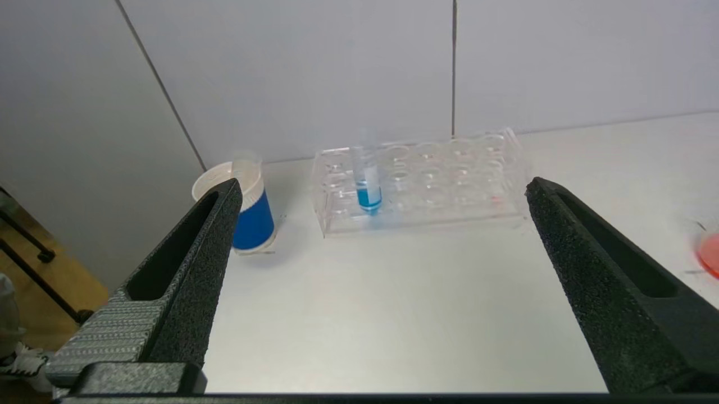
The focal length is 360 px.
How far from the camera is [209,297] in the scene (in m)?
0.10

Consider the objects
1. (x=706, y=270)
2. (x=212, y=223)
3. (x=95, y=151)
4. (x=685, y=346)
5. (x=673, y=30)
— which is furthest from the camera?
(x=95, y=151)

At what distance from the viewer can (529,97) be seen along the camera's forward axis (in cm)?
51.1

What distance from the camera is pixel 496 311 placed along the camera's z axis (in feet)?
1.12

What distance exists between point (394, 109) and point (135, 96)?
1.270 feet

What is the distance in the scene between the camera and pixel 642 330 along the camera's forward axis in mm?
69

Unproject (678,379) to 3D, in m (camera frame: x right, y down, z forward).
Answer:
(0.055, 0.031, 0.062)

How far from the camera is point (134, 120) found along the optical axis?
0.57 m

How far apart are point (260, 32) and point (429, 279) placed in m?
0.37

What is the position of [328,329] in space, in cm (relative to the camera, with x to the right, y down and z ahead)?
(-2.7, 12.8, 35.6)

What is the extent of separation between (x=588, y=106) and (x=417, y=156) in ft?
0.84

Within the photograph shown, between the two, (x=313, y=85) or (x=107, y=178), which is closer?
(x=313, y=85)

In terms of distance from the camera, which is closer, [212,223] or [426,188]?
[212,223]

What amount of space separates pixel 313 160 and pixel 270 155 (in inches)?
2.82

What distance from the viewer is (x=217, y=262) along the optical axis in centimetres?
10.1

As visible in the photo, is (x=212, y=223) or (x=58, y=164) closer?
(x=212, y=223)

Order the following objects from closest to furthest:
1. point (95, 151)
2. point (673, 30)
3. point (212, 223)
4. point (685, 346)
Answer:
point (685, 346), point (212, 223), point (673, 30), point (95, 151)

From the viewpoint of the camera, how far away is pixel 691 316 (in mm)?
68

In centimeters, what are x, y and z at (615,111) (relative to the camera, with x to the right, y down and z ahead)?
(37.9, -12.8, 52.4)

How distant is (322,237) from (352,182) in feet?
0.27

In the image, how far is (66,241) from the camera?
81.8cm

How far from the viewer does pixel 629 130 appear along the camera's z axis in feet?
1.72

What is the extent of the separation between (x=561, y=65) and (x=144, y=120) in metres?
0.62
